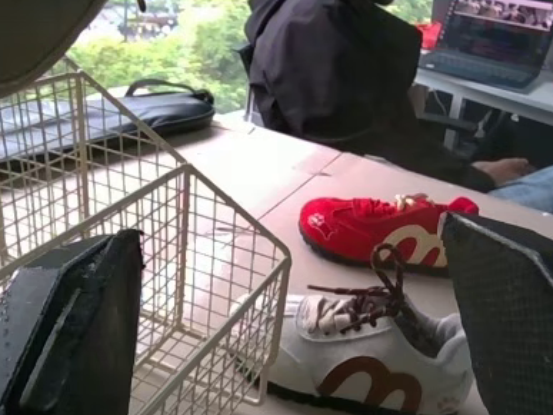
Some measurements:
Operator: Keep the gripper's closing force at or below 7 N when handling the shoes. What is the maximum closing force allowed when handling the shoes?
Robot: 7 N
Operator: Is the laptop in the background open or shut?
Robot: Open
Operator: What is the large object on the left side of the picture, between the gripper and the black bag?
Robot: It is a pale wire mesh basket.
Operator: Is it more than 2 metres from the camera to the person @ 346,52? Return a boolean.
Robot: False
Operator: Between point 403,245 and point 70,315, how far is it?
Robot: 0.46 metres
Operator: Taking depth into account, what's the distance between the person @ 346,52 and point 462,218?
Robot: 0.90 metres
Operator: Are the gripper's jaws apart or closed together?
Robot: Apart, so it is open
